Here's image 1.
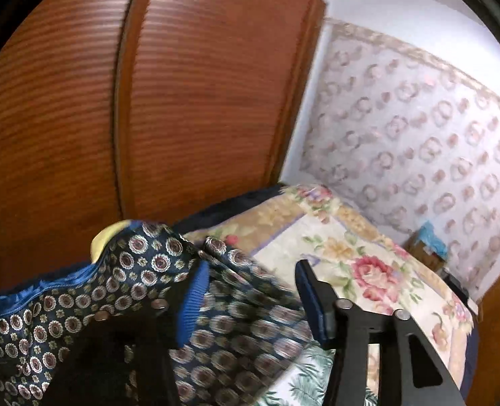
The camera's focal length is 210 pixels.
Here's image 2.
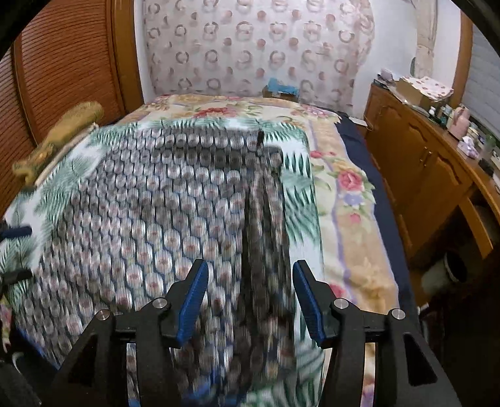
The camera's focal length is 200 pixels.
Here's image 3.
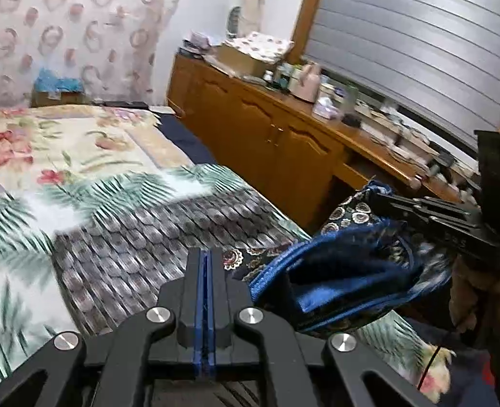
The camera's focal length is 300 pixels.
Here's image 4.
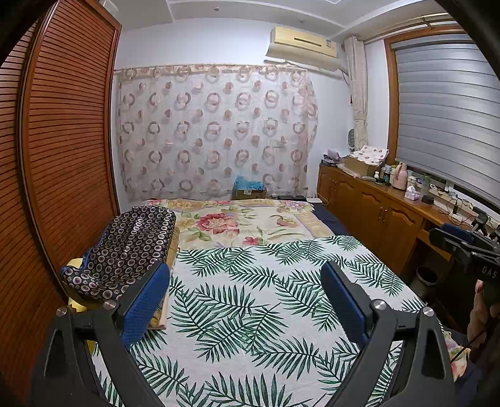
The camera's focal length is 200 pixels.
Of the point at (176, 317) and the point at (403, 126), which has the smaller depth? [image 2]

The point at (176, 317).

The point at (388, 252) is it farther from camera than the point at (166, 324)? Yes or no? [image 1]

Yes.

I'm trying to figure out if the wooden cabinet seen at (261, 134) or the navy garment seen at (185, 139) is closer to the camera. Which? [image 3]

The navy garment.

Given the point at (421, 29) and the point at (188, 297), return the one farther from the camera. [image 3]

The point at (421, 29).

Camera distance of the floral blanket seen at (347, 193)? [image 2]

0.599 m.

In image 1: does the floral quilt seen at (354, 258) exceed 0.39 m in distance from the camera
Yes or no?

Yes.

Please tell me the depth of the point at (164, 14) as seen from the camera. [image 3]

1.634 m.

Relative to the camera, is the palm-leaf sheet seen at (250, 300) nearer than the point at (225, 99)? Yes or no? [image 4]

Yes.

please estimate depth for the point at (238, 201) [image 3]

0.371 m.

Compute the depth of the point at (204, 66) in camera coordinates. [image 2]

1.615 m.

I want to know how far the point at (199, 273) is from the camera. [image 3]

0.103 m.

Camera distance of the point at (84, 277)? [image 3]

0.218 m.

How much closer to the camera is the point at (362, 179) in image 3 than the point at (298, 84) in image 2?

0.413 m.

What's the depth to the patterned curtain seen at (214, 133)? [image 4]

1.861 m.

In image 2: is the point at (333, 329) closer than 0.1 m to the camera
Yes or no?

Yes.

